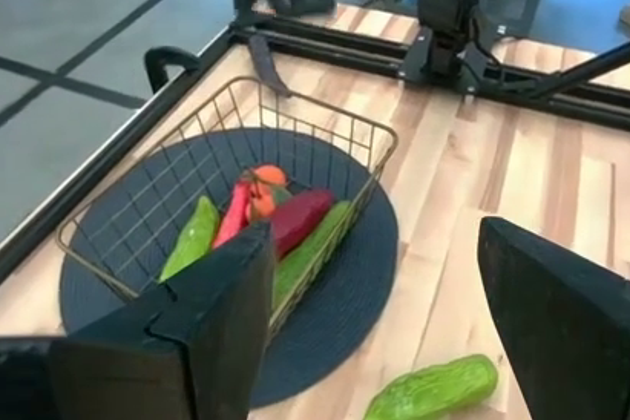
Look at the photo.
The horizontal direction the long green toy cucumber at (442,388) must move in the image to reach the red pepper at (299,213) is left.
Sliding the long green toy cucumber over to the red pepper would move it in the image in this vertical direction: up.
